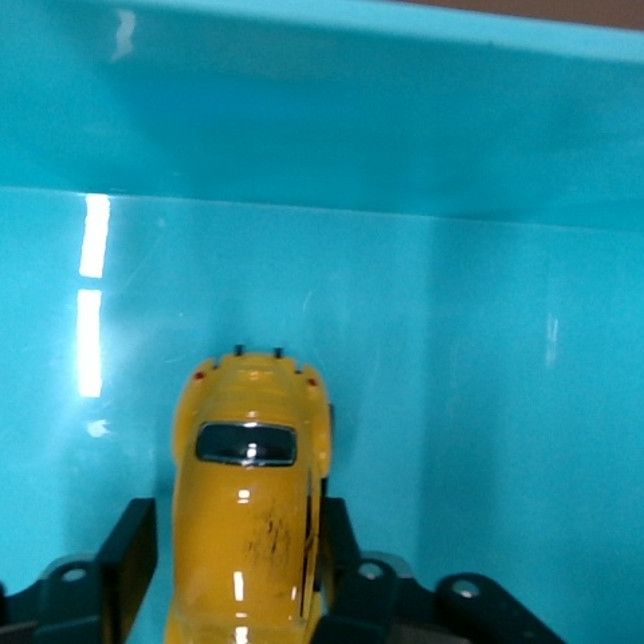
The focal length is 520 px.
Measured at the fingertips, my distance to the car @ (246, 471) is 39 mm.
